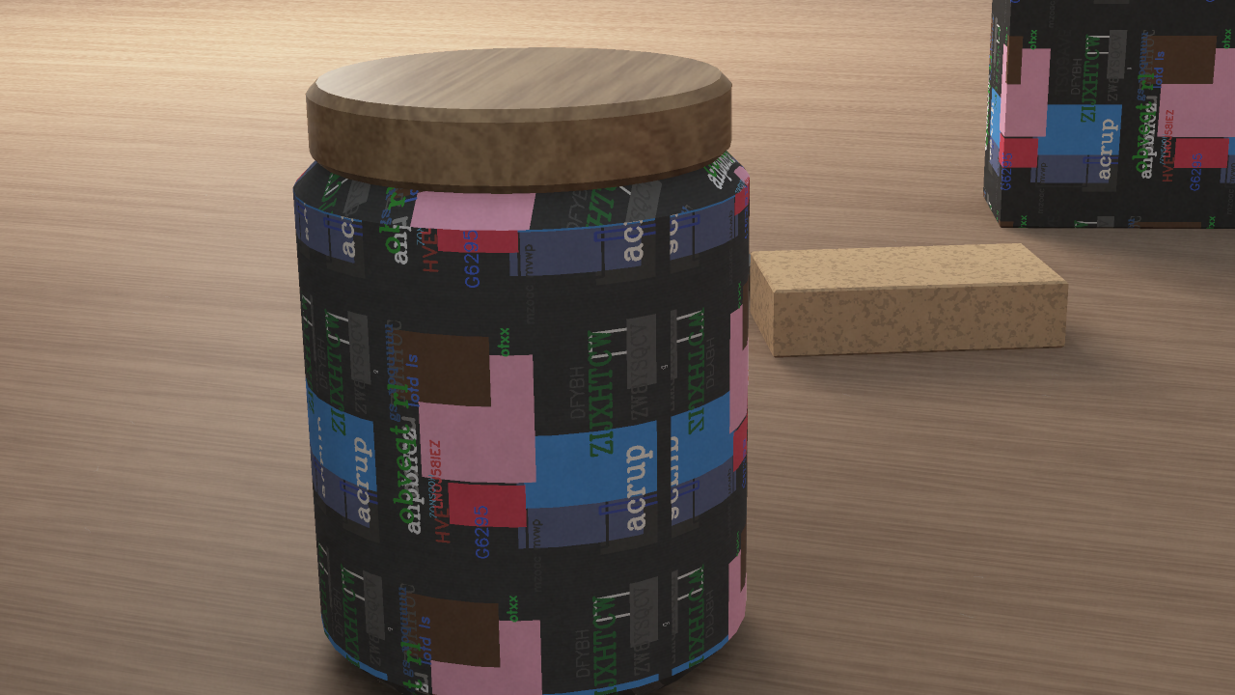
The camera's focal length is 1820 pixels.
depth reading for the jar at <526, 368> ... 32 centimetres
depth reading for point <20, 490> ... 46 centimetres
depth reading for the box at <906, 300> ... 56 centimetres
